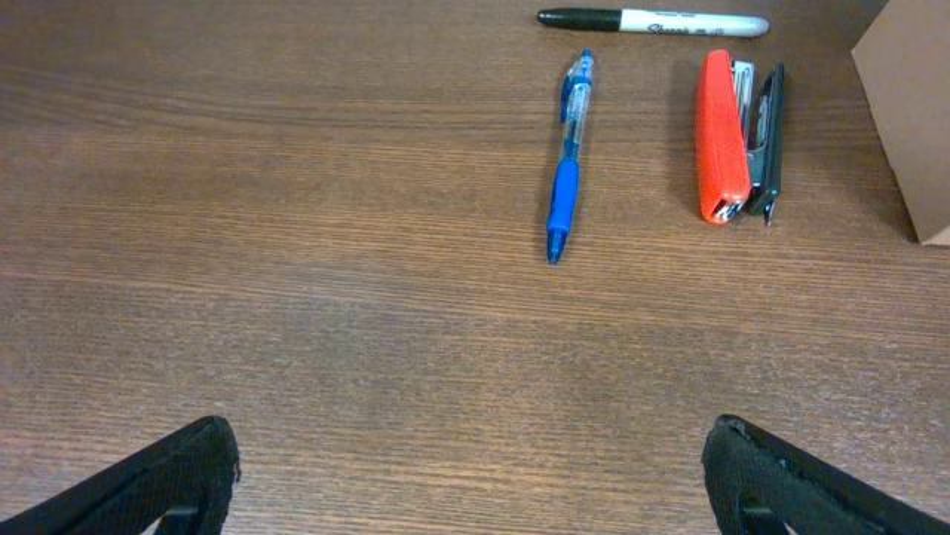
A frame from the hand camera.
<question>to point at the orange stapler at [739, 168] how must the gripper move in left right and up down
In centimeters, please.</question>
<answer>12.2 right, then 1.6 up</answer>
<question>Distance between end-effector fingertips and the blue pen at [575, 89]? In centimeters, please. Leave out the unit.</question>
<answer>22.5</answer>
<question>In this picture, how far from the camera is the orange stapler at [739, 168]? In centimeters, please. Leave out the unit.</question>
<answer>22.1</answer>
